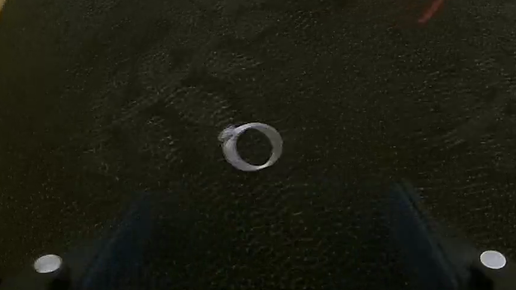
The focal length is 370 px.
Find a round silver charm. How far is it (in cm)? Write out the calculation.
Position in the image: (230, 136)
Edge pixels: (223, 152), (282, 141)
Size in the image = sqrt((282 - 223)^2 + (152 - 141)^2) = 60 px
Actual size ≈ 2.3 cm
Depth = focal length * actual size / size in the image = 370 * 2.3 / 60 = 14.2 cm
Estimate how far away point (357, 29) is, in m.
0.178
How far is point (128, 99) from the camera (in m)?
0.156
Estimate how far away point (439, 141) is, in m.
0.141
